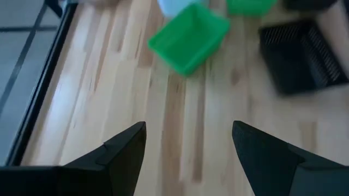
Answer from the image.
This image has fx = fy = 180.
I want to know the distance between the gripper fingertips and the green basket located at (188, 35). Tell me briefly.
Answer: About 38.9cm straight-line.
